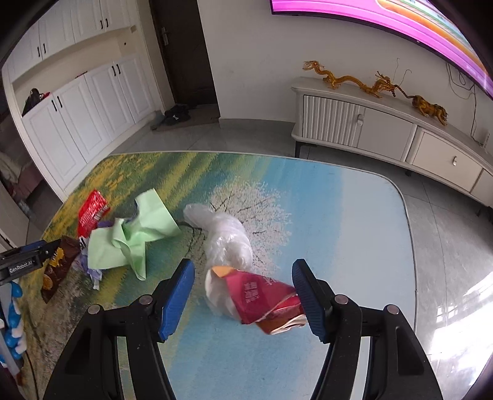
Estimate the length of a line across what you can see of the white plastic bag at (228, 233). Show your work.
True size ≈ 3.2 cm
Opposite edges: (204, 245), (243, 227)
Apparent size = √((243 - 204)² + (245 - 227)²) = 43 px
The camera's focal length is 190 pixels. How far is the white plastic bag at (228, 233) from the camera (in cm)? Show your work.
Distance from the camera = focal length × true size / apparent size = 190 × 3.2 / 43 = 14.1 cm
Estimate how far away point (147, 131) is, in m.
1.68
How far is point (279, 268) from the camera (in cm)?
14.5
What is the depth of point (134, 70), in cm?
135.3
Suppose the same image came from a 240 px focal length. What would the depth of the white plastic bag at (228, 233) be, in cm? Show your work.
Distance from the camera = focal length × true size / apparent size = 240 × 3.2 / 43 = 17.9 cm
